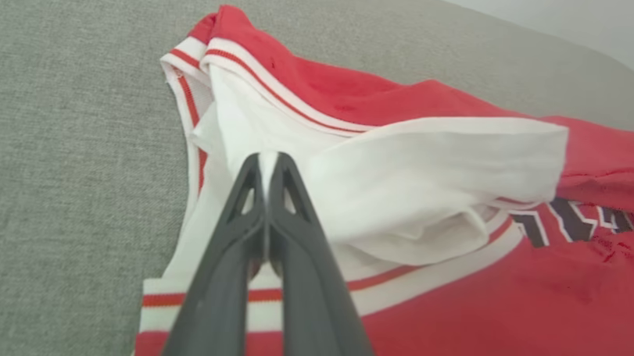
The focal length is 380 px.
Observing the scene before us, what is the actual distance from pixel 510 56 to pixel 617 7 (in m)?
0.553

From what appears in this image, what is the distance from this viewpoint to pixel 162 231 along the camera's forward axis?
136 millimetres

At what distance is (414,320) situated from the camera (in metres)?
0.158

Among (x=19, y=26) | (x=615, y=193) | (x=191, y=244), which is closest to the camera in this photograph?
(x=191, y=244)

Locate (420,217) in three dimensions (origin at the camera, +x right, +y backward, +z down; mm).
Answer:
(39, -154, 15)

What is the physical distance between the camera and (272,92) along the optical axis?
0.567 feet

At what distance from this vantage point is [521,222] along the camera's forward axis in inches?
8.44

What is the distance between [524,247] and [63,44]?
248mm

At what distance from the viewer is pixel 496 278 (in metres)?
0.185

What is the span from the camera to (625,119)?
0.388 m

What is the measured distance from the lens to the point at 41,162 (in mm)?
129

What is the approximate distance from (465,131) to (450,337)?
8.1cm

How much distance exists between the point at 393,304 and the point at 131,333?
9.8 centimetres

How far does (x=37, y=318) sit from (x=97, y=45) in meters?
0.128

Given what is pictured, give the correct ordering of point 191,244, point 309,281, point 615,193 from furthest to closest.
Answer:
point 615,193 > point 191,244 > point 309,281

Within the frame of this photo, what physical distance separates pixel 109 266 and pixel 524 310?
174 mm

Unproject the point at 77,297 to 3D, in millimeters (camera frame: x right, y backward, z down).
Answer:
(-78, -115, 39)

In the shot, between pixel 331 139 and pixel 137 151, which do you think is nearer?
pixel 137 151

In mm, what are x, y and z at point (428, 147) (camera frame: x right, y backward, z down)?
(42, -152, -12)

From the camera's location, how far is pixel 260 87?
0.555ft

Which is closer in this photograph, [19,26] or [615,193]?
[19,26]

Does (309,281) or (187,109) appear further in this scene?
(187,109)

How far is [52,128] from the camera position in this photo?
13.7 centimetres
